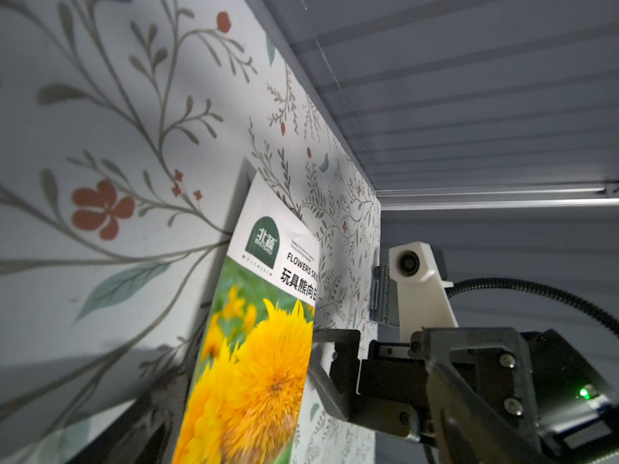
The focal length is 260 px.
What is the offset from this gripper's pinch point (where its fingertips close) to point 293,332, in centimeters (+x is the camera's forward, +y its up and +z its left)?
(7.0, -0.9, 0.8)

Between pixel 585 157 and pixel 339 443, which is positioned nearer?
pixel 339 443

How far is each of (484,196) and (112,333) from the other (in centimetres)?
67.8

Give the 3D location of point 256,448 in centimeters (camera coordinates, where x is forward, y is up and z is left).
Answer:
(12.9, -10.1, 2.7)

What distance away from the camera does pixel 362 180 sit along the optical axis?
1.324 ft

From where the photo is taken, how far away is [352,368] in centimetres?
21.0

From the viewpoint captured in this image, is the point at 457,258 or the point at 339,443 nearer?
the point at 339,443

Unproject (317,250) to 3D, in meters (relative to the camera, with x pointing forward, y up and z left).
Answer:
(0.209, -0.014, -0.006)

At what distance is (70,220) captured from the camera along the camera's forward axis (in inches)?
2.59

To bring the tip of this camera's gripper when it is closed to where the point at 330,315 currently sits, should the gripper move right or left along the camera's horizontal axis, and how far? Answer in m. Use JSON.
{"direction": "right", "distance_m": 0.023}

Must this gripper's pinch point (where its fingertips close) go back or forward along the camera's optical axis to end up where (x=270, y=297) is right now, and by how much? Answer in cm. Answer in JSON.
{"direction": "forward", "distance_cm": 4.8}

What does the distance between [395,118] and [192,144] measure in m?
0.282

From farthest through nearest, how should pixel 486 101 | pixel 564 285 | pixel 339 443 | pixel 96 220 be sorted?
pixel 564 285 > pixel 339 443 > pixel 486 101 > pixel 96 220

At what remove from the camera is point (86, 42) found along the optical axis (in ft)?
0.224

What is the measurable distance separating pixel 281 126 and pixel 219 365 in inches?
5.20

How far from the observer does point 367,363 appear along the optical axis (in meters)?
0.217

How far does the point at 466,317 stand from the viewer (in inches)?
22.87

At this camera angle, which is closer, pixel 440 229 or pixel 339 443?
pixel 339 443

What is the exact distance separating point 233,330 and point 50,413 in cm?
6.1

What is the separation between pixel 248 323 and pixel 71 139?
94mm

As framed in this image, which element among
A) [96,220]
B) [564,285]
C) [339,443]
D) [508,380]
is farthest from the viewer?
[564,285]

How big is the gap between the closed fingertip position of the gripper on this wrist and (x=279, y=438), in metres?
0.083

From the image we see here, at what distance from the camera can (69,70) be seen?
65 mm

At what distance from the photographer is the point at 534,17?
7.17 inches

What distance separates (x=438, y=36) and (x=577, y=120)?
0.750 feet

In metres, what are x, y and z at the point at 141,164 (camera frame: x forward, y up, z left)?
(0.083, 0.020, 0.054)

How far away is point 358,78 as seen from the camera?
0.251 metres
